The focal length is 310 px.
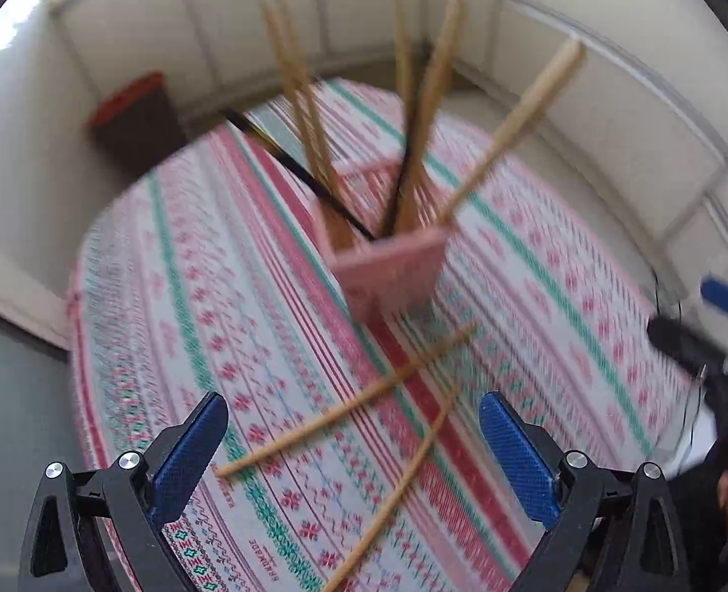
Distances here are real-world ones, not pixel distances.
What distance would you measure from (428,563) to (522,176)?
416 mm

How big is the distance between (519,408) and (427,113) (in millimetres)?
227

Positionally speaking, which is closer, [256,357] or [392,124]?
[256,357]

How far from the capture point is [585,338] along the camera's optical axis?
24.1 cm

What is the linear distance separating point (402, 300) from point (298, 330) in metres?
0.092

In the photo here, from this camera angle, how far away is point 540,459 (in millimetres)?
66

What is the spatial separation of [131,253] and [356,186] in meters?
0.303

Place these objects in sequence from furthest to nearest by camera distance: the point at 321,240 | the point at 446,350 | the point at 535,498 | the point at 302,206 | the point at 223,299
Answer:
the point at 302,206, the point at 223,299, the point at 446,350, the point at 321,240, the point at 535,498

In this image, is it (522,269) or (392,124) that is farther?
(392,124)

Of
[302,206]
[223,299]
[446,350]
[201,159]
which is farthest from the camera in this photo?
[201,159]

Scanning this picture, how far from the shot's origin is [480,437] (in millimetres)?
213

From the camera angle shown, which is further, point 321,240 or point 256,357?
point 256,357

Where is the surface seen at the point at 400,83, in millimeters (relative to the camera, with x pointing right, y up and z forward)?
(129, 736, 893)

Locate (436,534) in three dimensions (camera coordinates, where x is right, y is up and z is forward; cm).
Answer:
(5.7, -17.8, 18.0)

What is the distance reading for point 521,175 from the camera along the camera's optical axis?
333 mm

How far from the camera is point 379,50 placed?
934 mm

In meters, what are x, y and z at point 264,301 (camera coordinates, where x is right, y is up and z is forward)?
(-0.089, -0.005, 0.270)

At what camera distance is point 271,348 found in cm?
25.1

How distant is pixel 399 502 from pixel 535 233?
0.287m

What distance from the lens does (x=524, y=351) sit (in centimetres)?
24.0

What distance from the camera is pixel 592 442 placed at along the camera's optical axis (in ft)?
0.649

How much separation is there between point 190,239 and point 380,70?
104.3 centimetres

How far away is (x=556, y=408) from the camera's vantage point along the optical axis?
8.51 inches
